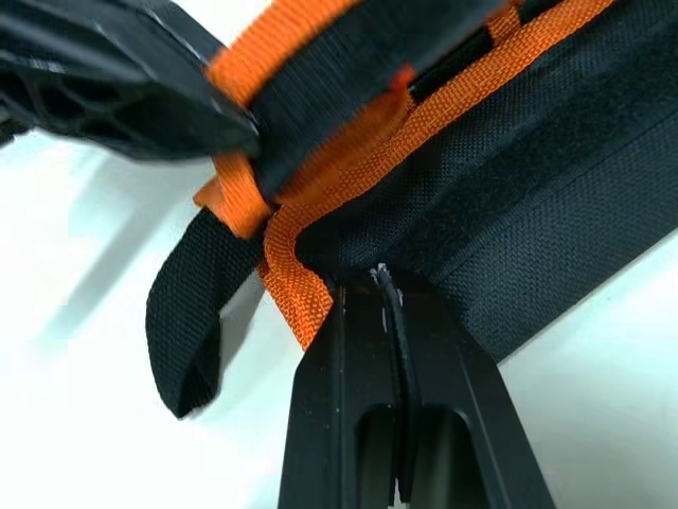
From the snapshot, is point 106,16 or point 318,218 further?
point 318,218

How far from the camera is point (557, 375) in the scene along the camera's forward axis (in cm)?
8.6

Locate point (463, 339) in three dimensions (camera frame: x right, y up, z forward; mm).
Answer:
(21, -14, 68)

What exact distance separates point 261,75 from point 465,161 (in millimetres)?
54

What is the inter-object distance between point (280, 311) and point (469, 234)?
0.167 ft

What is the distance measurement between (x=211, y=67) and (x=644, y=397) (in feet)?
0.353

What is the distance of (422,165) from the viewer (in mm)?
107

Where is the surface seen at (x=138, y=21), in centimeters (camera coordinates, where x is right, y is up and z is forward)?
(-3.8, 4.4, 7.9)

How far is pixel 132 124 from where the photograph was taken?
8.0 centimetres

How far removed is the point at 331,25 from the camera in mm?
74

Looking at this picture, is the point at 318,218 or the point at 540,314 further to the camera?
the point at 318,218

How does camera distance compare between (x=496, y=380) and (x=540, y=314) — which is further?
(x=540, y=314)

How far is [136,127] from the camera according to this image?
8.0 centimetres

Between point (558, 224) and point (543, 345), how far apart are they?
26 mm

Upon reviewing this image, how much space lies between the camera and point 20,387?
12.4 centimetres

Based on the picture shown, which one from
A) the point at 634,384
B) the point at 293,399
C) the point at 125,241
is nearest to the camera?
the point at 293,399

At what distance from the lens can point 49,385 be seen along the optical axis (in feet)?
0.398

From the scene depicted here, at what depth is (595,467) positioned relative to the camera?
0.079 m

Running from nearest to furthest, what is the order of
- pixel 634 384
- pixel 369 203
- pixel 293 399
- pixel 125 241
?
pixel 293 399 → pixel 634 384 → pixel 369 203 → pixel 125 241

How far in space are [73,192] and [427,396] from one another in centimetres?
16.8

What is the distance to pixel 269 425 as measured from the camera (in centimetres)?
9.9

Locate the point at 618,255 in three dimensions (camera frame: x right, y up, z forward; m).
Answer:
(0.060, -0.001, 0.088)
